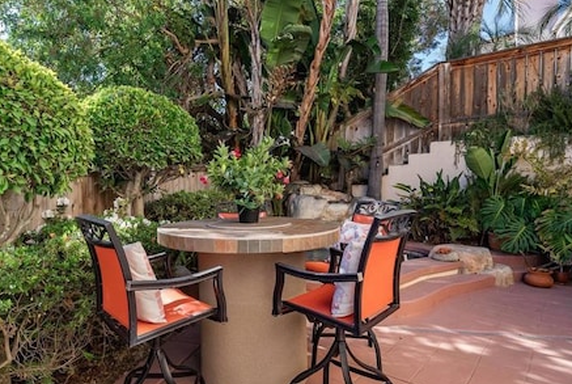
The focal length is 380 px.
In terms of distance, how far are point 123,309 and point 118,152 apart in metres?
2.16

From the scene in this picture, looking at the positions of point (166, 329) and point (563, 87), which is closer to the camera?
point (166, 329)

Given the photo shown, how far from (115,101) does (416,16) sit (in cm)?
768

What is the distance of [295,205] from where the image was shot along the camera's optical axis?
21.8 feet

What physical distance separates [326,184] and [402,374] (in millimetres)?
5107

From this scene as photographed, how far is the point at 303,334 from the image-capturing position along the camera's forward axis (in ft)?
7.44

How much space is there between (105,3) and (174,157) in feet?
10.9

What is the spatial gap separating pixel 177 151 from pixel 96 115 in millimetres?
819

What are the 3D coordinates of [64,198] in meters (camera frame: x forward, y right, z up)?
(3.16, -1.93, -0.06)

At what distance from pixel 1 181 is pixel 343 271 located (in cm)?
188

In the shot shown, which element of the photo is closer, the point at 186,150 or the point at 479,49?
the point at 186,150

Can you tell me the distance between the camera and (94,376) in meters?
2.28

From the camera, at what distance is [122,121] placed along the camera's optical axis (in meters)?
3.43

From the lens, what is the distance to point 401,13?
28.4 ft

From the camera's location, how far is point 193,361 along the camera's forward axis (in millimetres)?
2607

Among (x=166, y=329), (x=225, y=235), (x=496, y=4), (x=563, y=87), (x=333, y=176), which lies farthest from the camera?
(x=496, y=4)

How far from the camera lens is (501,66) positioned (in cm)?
644

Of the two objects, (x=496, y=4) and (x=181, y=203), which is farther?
(x=496, y=4)

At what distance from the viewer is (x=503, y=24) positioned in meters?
11.4

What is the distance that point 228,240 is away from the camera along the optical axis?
185cm

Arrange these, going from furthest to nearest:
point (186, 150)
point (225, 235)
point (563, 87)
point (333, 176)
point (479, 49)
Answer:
point (479, 49) → point (333, 176) → point (563, 87) → point (186, 150) → point (225, 235)

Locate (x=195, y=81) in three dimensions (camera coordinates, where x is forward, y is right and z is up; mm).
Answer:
(7036, -1713, 2059)

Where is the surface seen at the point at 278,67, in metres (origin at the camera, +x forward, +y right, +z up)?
(5.87, -0.14, 1.90)
